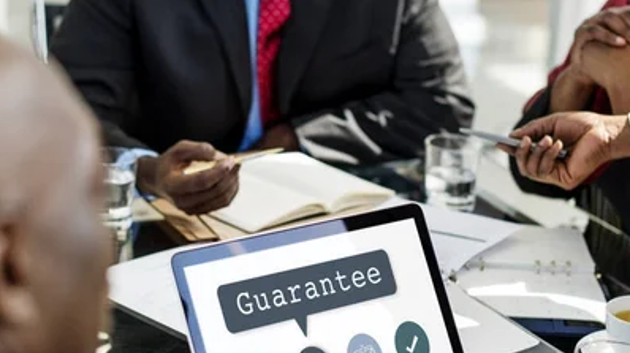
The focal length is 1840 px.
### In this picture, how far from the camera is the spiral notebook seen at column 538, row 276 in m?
2.07 meters

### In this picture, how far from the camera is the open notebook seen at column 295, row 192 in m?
2.21 meters

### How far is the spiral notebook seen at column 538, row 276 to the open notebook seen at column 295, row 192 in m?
0.33 meters

